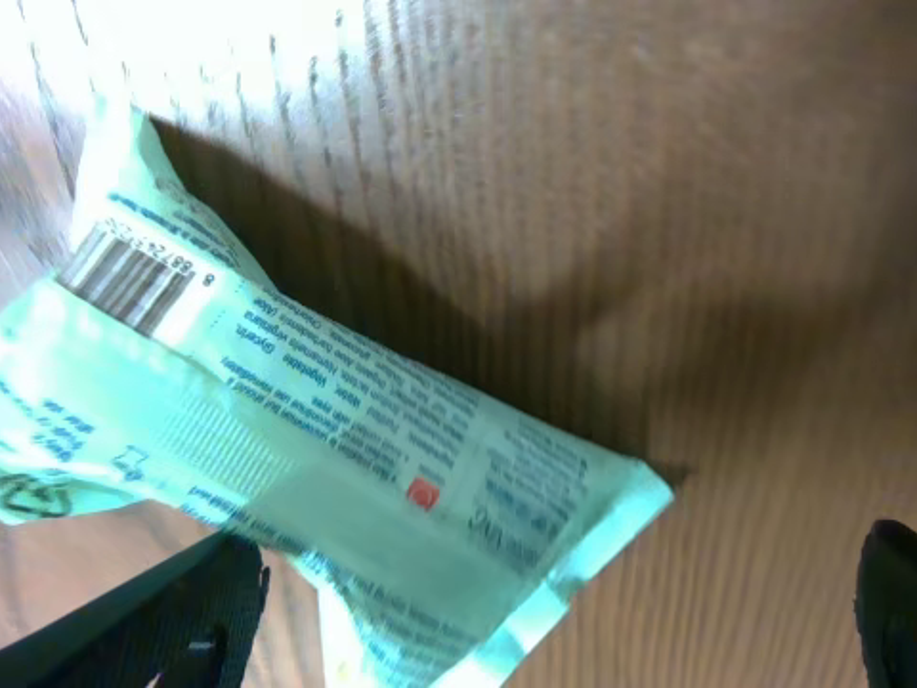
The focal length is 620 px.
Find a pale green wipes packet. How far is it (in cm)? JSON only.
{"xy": [169, 390], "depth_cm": 9.2}
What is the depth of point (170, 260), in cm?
9.5
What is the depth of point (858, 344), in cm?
11.6
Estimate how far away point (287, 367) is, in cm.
9.7
